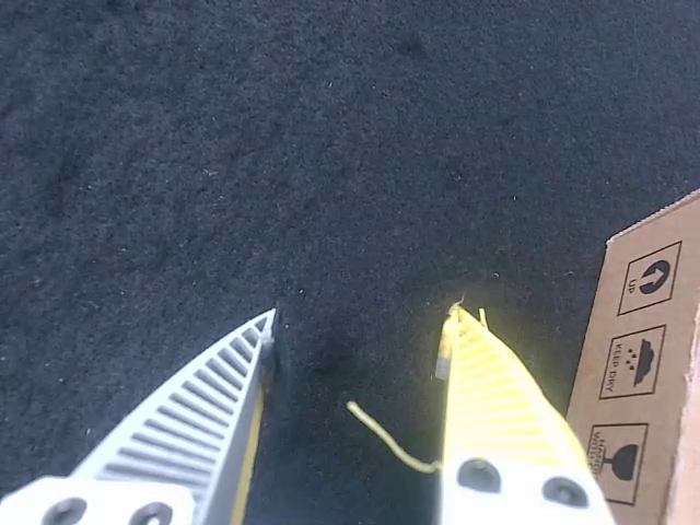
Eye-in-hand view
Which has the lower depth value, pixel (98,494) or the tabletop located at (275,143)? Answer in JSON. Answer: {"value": "pixel (98,494)"}
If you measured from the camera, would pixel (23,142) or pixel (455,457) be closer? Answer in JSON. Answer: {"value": "pixel (455,457)"}
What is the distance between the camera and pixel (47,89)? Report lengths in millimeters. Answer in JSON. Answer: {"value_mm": 179}
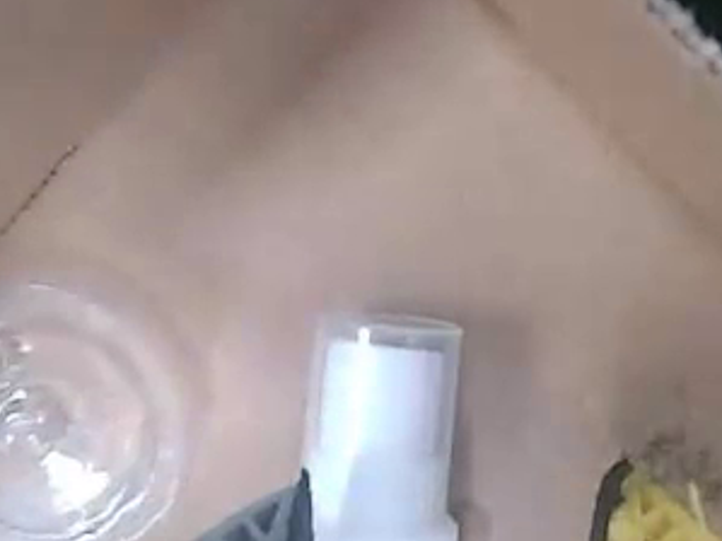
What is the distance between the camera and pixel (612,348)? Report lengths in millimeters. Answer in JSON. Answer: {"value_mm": 139}
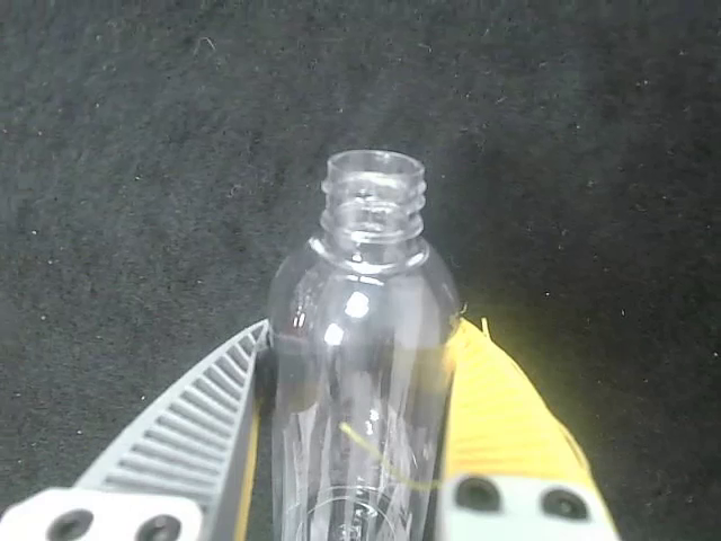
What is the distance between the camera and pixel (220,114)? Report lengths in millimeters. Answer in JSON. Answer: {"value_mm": 174}
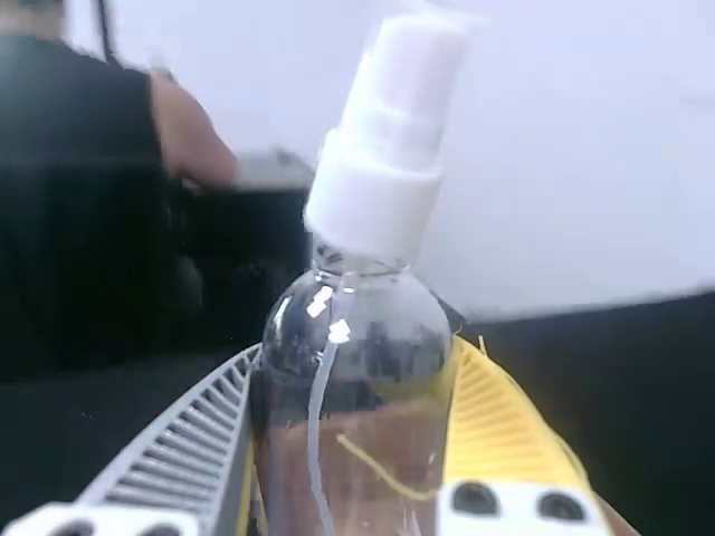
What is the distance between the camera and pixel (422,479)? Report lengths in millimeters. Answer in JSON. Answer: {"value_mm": 106}
